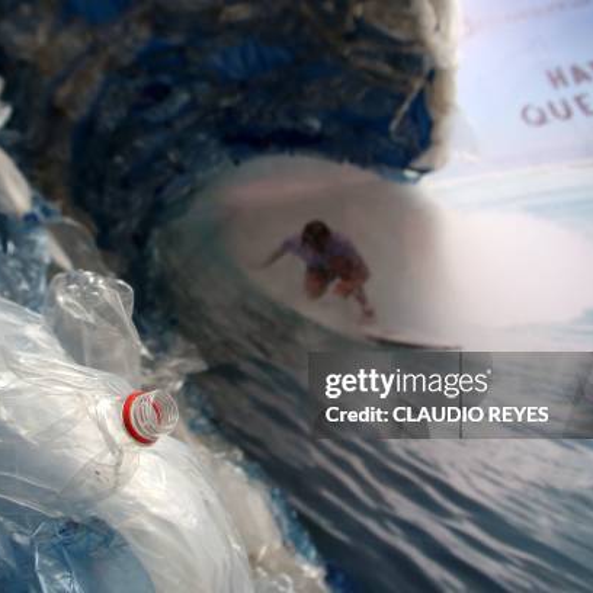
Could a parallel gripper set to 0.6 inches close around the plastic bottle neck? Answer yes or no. no
